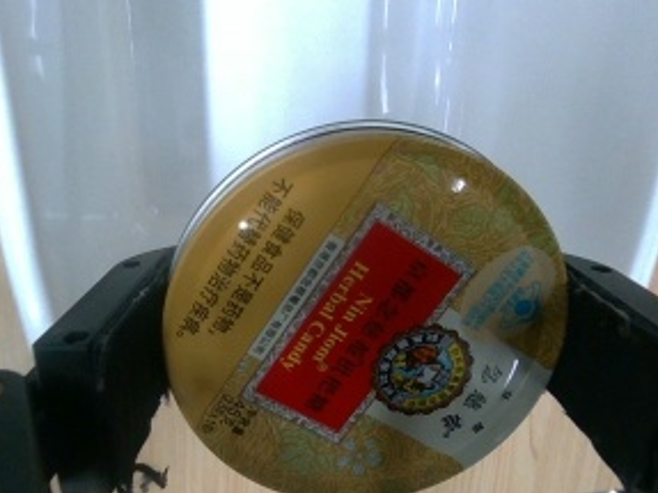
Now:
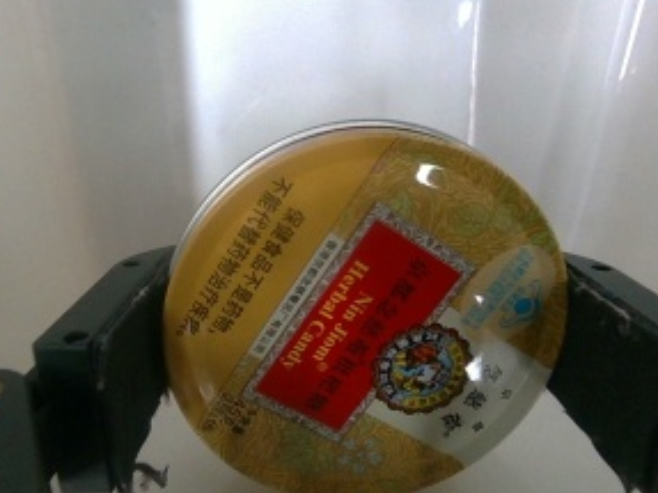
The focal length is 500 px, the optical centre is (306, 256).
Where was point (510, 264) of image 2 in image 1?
moved
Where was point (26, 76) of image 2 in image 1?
[106, 68]
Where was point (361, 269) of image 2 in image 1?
moved
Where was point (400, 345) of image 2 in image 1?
moved
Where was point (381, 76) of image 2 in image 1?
[315, 73]
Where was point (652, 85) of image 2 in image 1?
[470, 82]
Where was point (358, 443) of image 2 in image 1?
moved
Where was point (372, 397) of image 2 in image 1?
moved
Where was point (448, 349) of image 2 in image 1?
moved
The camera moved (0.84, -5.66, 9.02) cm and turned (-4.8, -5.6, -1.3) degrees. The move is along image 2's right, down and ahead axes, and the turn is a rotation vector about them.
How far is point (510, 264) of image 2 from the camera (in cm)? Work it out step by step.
Match in image 1: it moved, so can't triangulate
Depth by eye ≈ 8.0 cm
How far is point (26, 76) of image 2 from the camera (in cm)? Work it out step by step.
Match in image 1: (106, 68)
Lens distortion: small
With the camera's turn undone = (106, 68) rotated by (4.8, 5.6, 1.3) degrees = (159, 22)
Parallax in x = 159 - 26 = 133 px
Pixels from centre = 159 - 306 = -147 px
Depth = (focal length × move right - pixels from centre × move ahead) / parallax = (500 × 0.84 - (-147) × 9.02) / 133 = (420 - (-1325.94)) / 133 = 1745.94 / 133 = 13.1 cm
